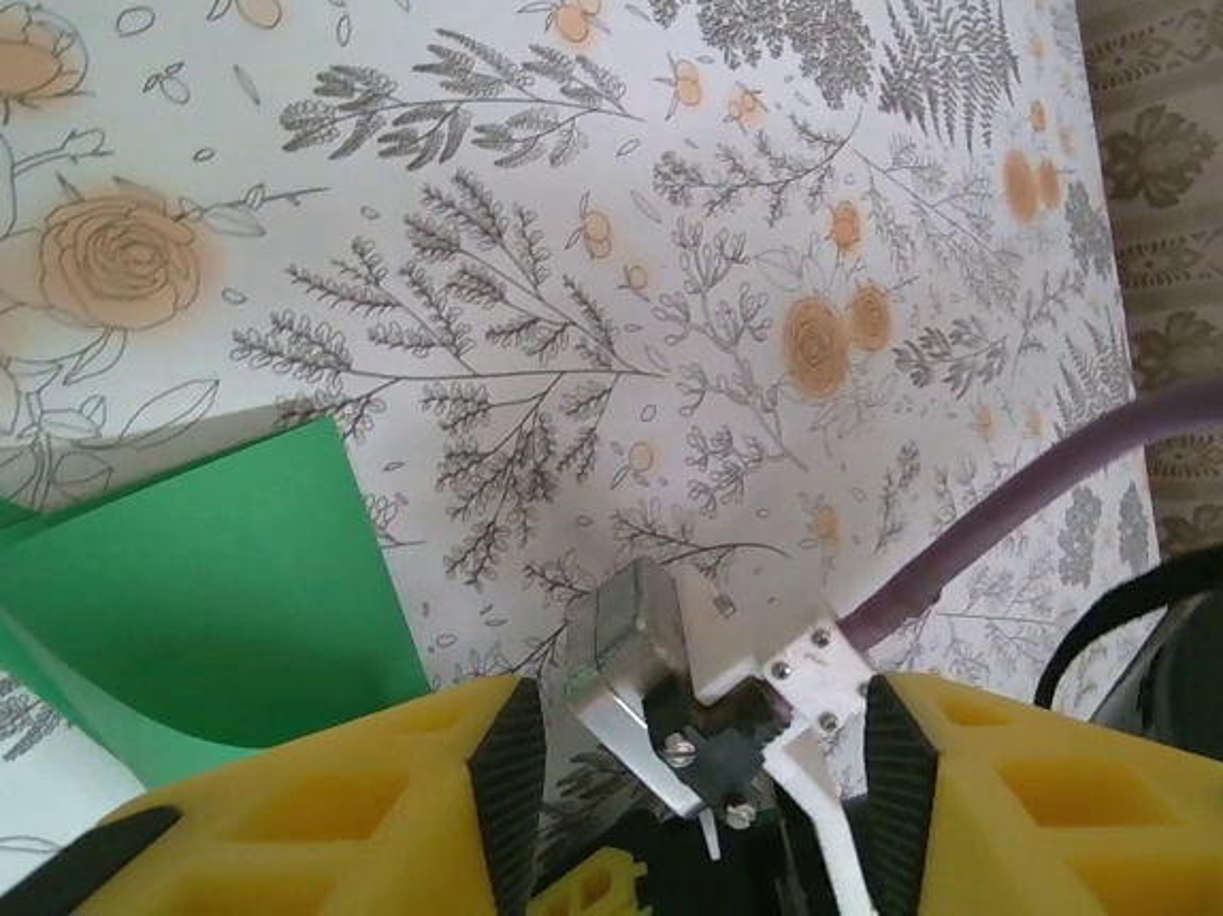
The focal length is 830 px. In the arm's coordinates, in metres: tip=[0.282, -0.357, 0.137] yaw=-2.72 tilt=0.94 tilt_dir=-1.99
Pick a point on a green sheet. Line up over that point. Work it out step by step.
Green sheet: pixel (205, 616)
Going straight down, the gripper lands at: (303, 618)
Gap right in the picture ~ -0.019 m
Gap up in the picture ~ 0.002 m
Picture right, in the arm's axes = (cos(yaw), sin(yaw)) = (cos(-2.72), sin(-2.72)) = (-0.912, -0.409)
Picture up, in the arm's axes = (-sin(yaw), cos(yaw)) = (0.409, -0.912)
Move = gap right * picture right + gap up * picture up = -0.019 * (-0.912, -0.409) + 0.002 * (0.409, -0.912) = (0.018, 0.006) m
New position = tip + move = (0.282, -0.357) + (0.018, 0.006) = (0.300, -0.351) m
Distance to move = sqrt(0.018**2 + 0.006**2) = 0.019 m
Lined up already (within 0.02 m)? 0.019 < 0.02, so yes
